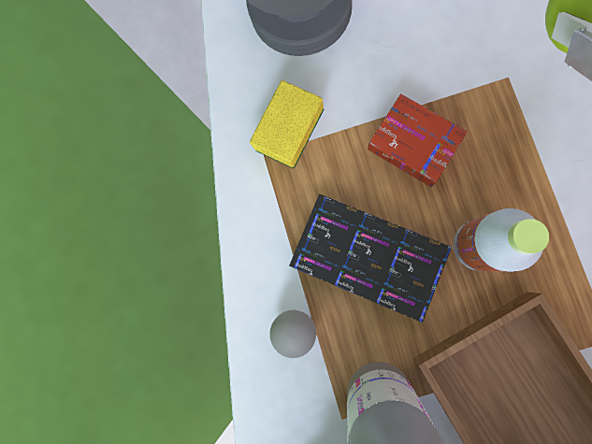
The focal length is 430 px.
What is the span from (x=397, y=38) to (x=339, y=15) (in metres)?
0.084

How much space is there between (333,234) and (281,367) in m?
0.173

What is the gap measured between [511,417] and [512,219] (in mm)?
245

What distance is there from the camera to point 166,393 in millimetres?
805

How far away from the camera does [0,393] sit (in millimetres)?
437

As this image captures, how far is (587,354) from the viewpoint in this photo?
480mm

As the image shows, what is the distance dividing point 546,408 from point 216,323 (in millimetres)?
830

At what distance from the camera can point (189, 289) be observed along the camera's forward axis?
0.975 meters

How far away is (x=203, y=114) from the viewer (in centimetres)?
145.6

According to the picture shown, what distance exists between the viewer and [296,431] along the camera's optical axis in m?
0.507

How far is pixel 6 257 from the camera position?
46.2 cm

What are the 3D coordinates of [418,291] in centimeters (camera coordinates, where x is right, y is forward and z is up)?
(14.1, 48.7, -7.9)

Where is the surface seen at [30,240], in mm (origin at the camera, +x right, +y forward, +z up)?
(-302, 500, -21)

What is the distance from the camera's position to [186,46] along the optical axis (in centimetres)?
149.0

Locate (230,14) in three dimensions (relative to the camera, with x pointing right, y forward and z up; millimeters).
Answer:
(-87, 575, 279)

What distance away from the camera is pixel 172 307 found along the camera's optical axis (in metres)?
0.872

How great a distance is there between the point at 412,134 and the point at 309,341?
0.879ft
